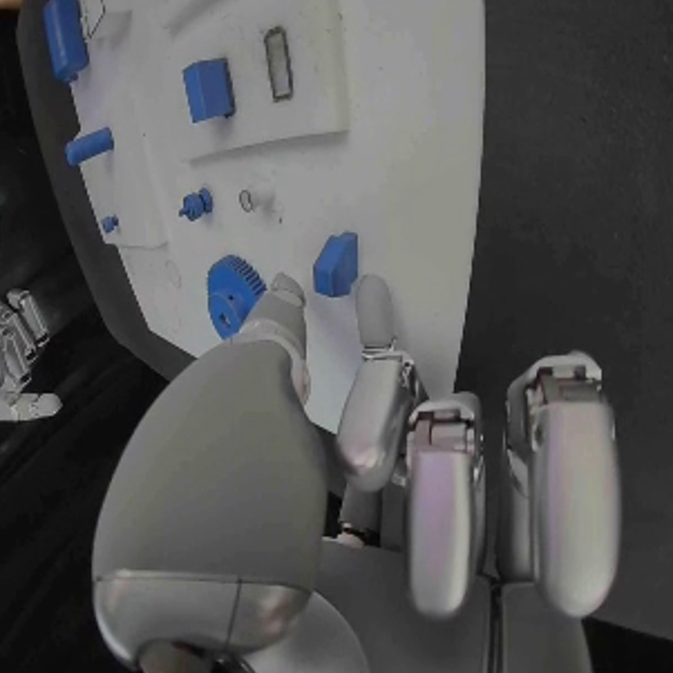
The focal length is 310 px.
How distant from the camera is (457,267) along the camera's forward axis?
118 millimetres

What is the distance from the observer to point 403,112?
0.101 metres

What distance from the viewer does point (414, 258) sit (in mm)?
126

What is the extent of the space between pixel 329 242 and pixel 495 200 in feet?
0.233

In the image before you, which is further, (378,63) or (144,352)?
(144,352)

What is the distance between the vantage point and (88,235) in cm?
36.4

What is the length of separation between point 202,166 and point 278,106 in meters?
0.080

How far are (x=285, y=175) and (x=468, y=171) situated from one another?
3.39 inches

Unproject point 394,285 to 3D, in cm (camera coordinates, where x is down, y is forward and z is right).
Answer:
(-1.9, 13.7, 2.6)

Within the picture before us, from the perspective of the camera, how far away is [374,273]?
141 millimetres

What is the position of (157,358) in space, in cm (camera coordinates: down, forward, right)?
(2.3, 40.3, -26.4)

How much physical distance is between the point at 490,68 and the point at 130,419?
36.57 inches

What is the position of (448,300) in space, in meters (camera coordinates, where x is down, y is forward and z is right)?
(-0.013, 0.126, 0.048)

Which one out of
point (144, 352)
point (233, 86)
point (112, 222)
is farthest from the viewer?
point (144, 352)

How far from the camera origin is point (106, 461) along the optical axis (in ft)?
2.018

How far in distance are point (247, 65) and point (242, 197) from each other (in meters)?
0.051

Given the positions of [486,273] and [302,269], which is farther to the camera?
[302,269]

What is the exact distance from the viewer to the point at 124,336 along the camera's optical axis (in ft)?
1.535

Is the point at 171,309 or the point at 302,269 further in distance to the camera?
the point at 171,309

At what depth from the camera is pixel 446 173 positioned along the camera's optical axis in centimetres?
10.3

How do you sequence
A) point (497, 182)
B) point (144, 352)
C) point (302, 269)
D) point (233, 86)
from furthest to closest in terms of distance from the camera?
point (144, 352)
point (302, 269)
point (233, 86)
point (497, 182)

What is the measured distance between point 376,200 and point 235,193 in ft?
0.292

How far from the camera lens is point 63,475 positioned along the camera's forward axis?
583 mm
